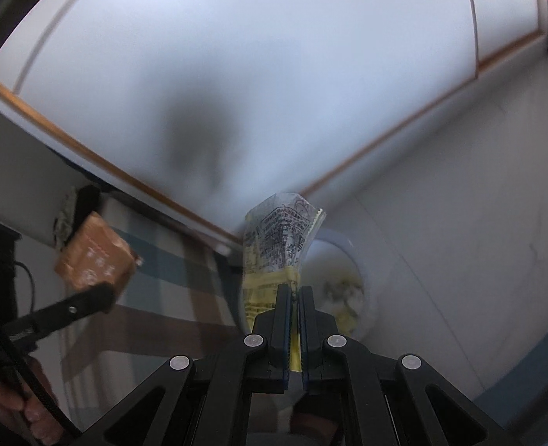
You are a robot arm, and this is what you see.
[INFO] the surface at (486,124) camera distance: 424 mm
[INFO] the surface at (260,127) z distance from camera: 360 mm
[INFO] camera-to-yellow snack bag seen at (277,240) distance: 146 mm
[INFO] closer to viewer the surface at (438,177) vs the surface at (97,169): the surface at (97,169)
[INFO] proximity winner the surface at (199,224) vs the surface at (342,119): the surface at (342,119)
